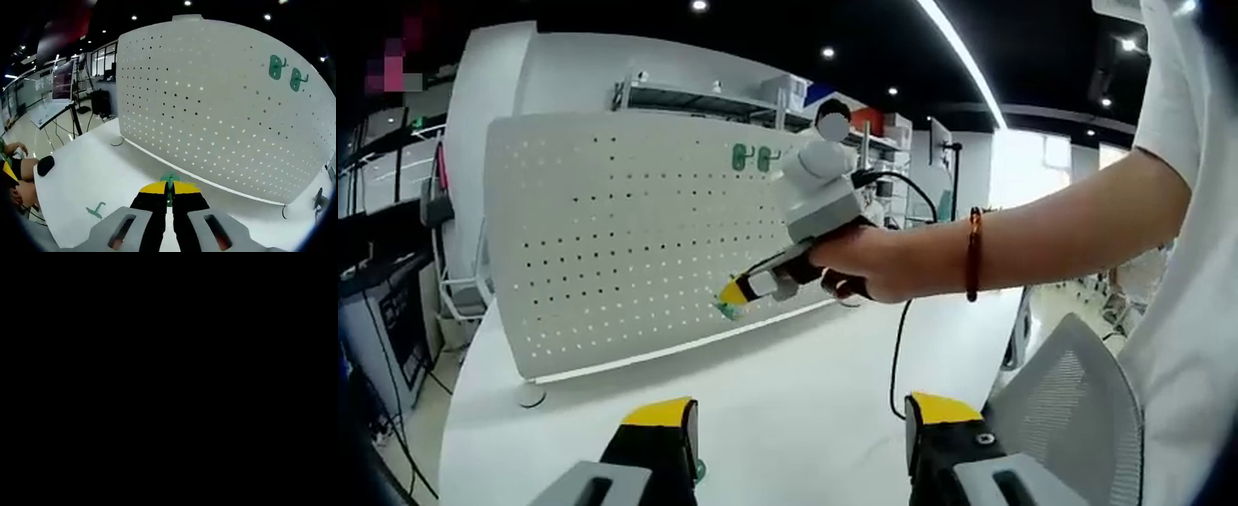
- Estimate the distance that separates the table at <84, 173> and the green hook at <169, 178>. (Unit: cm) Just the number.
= 28.6
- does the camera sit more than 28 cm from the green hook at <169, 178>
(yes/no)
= No.
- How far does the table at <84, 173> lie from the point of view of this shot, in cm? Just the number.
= 23.9
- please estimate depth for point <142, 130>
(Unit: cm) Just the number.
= 32.4
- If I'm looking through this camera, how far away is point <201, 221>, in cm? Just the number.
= 4.4
